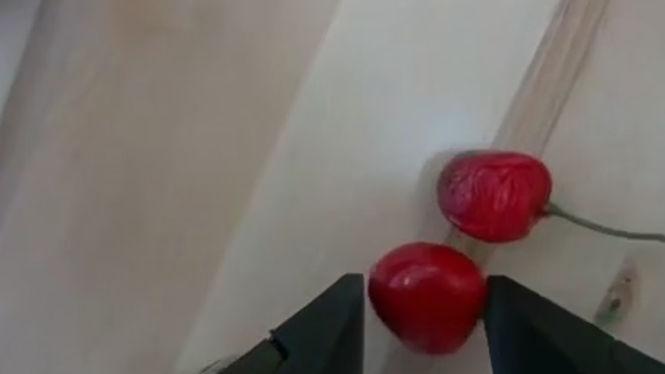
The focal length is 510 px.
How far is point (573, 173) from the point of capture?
11.7 centimetres

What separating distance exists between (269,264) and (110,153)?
0.041m

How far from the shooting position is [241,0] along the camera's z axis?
11.0 cm

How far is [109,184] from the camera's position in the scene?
11.2 cm

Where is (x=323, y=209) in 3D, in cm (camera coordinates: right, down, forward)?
(-0.2, 0.5, 11.5)

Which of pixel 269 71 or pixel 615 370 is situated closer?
pixel 615 370

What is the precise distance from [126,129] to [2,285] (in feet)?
0.138

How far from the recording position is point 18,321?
0.113m

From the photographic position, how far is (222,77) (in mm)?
111

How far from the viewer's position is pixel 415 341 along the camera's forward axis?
0.104 meters

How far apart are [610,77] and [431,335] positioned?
7.4cm

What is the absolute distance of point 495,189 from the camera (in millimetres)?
100

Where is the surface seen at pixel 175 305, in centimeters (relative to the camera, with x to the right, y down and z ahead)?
(-3.4, 2.6, 11.5)

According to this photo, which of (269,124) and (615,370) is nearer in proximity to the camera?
(615,370)

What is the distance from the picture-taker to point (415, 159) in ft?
0.376

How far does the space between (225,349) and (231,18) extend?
0.072m

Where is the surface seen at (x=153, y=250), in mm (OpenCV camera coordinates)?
(-38, 14, 113)

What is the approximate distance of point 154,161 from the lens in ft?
0.367

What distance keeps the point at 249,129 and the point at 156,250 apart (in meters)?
0.033

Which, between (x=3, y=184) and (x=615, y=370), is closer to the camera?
(x=615, y=370)
